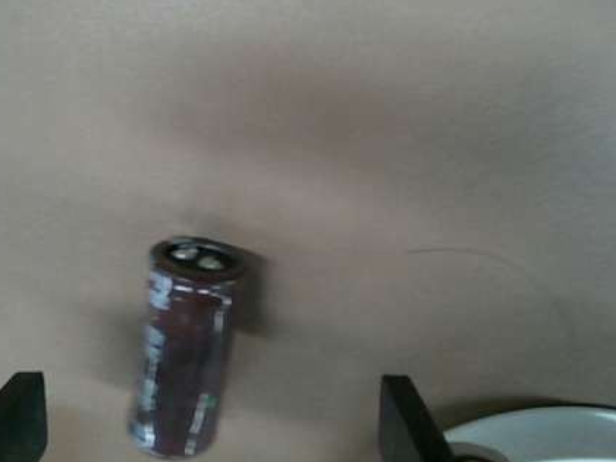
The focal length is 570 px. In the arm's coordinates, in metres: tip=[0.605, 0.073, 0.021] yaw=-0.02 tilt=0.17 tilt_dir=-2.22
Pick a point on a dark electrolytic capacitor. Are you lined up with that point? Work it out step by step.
Dark electrolytic capacitor: pixel (195, 273)
Where the gripper would land: (215, 395)
Gap right in the image ≈ -0.005 m
Gap up in the image ≈ 0.038 m
Image right, in the arm's axes = (cos(yaw), sin(yaw)) = (cos(-0.02), sin(-0.02)) = (1.000, -0.020)
Image up, in the arm's axes = (-sin(yaw), cos(yaw)) = (0.020, 1.000)
Move = gap right × image right + gap up × image up = -0.005 × (1.000, -0.020) + 0.038 × (0.020, 1.000) = (-0.004, 0.038) m
New position = tip + move = (0.605, 0.073) + (-0.004, 0.038) = (0.601, 0.111) m
Length of the move = √((-0.004)² + 0.038²) = 0.038 m
Lined up (within 0.02 m)? 0.038 ≥ 0.02, so no
